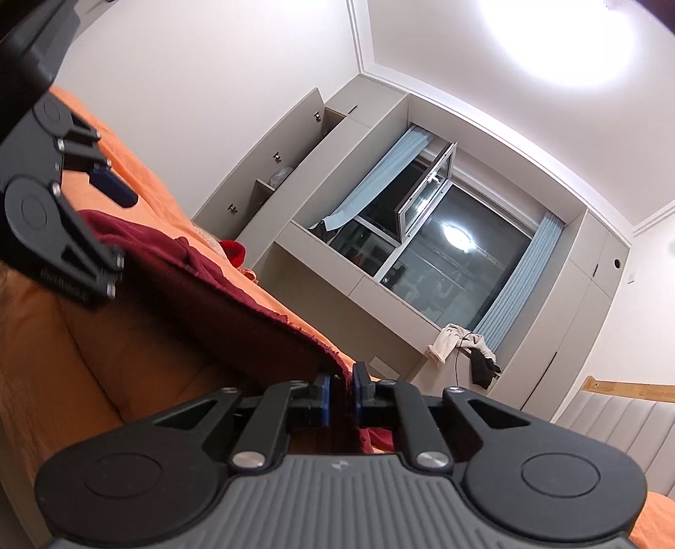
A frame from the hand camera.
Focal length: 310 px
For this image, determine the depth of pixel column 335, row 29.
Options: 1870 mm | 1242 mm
1870 mm
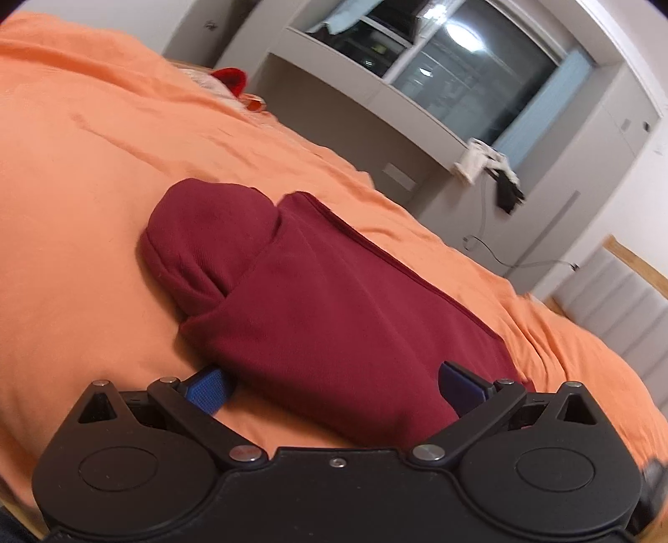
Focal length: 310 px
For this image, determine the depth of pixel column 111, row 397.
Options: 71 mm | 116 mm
71 mm
